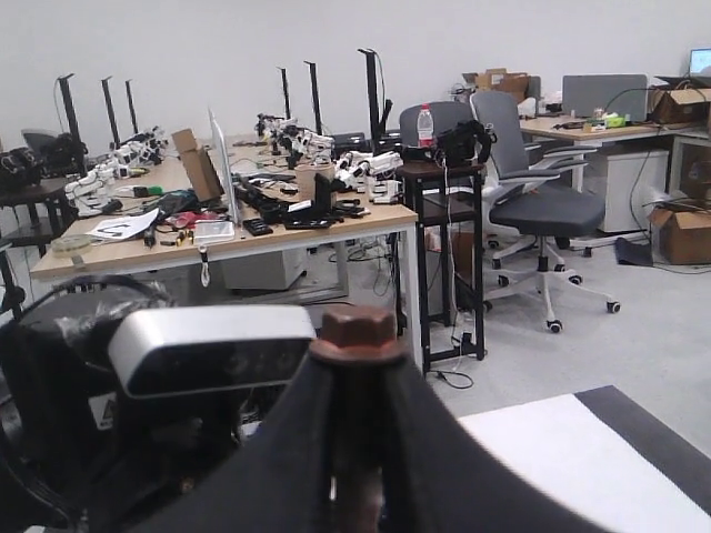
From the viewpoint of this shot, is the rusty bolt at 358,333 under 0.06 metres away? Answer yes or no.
no

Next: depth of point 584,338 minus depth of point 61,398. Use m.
2.10 metres

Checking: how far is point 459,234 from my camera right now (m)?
2.47 metres

